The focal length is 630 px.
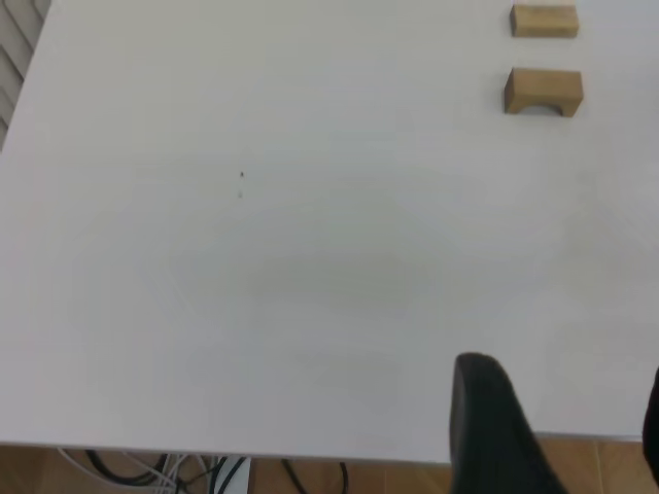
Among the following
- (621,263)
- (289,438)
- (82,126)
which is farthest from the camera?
(82,126)

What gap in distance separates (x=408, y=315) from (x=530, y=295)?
0.321 ft

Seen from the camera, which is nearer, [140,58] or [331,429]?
[331,429]

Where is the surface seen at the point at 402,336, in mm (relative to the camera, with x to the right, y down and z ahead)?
(50, 63, 484)

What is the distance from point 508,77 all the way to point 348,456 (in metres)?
0.371

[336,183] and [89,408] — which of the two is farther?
[336,183]

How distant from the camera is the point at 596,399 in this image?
0.462 meters

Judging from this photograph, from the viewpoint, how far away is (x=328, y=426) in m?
0.456

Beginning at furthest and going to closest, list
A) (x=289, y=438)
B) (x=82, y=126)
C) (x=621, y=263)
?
(x=82, y=126) → (x=621, y=263) → (x=289, y=438)

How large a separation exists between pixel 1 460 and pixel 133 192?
92.2cm

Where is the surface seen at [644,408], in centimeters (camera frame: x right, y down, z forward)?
(22.2, 11.1, 46.0)

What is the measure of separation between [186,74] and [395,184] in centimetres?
22.7

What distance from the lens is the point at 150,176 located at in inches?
21.58

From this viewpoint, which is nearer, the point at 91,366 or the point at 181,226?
the point at 91,366

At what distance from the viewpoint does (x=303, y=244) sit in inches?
20.40

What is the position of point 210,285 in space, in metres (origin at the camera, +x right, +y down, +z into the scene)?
(-0.100, 0.025, 0.503)

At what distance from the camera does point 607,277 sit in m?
0.503

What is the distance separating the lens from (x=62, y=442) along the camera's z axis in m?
0.454

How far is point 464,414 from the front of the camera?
0.344 ft

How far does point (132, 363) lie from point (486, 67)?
40.8 cm

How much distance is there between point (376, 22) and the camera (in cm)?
62.0

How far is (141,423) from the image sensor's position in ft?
1.504

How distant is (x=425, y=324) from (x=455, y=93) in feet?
0.749
